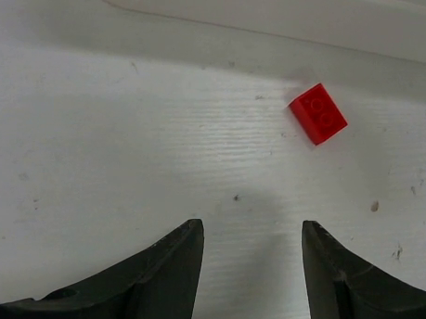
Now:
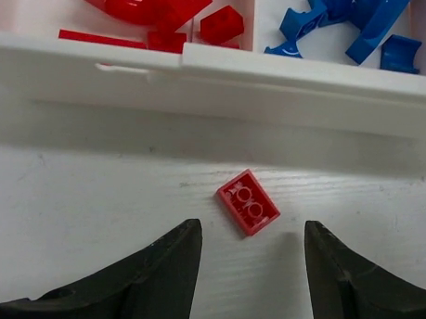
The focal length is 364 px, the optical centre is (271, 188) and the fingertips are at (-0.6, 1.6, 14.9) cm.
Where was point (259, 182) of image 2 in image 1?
[329, 95]
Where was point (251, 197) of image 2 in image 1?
[322, 107]
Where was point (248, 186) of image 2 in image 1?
[320, 98]
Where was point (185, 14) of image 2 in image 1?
out of view
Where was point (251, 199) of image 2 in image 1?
[322, 109]
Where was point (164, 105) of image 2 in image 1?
[248, 20]
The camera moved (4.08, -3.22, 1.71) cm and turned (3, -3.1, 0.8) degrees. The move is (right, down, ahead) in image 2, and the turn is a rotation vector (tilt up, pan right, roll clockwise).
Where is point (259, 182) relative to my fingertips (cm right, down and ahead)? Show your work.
In image 1: (329, 95)
Lens distortion: small
Without the rotation = (329, 95) rotated by (-3, 3.1, -0.8) degrees = (347, 113)
Disparity in x = 347 − 259 = 88 px
Pixels from centre = 347 − 271 = 76 px
Depth = (focal length × move right − pixels from centre × move ahead) ÷ disparity = (364 × 4.08 − 76 × 1.71) ÷ 88 = (1485.12 − 129.96) ÷ 88 = 1355.16 ÷ 88 = 15.4 cm
Right of the camera = (x − centre x) × depth ÷ focal length = (259 − 271) × 15.4 ÷ 364 = -0.5 cm
Down from the camera = (y − centre y) × depth ÷ focal length = (182 − 188) × 15.4 ÷ 364 = -0.3 cm
Offset = (right, down, depth) − fingertips = (-0.5, -0.3, 15.4) − (-0.6, 1.6, 14.9) = (0.1, -1.9, 0.5) cm
Between the fingers? no
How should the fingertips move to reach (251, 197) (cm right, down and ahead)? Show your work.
In image 1: (322, 107)
Lens distortion: small
Without the rotation = (322, 107) rotated by (-3, 3.1, -0.8) degrees = (341, 125)
Disparity in x = 341 − 251 = 90 px
Pixels from centre = 341 − 271 = 70 px
Depth = (focal length × move right − pixels from centre × move ahead) ÷ disparity = (364 × 4.08 − 70 × 1.71) ÷ 90 = (1485.12 − 119.7) ÷ 90 = 1365.42 ÷ 90 = 15.2 cm
Right of the camera = (x − centre x) × depth ÷ focal length = (251 − 271) × 15.2 ÷ 364 = -0.8 cm
Down from the camera = (y − centre y) × depth ÷ focal length = (197 − 188) × 15.2 ÷ 364 = 0.4 cm
Offset = (right, down, depth) − fingertips = (-0.8, 0.4, 15.2) − (-0.6, 1.6, 14.9) = (-0.2, -1.2, 0.3) cm
Between the fingers? maybe
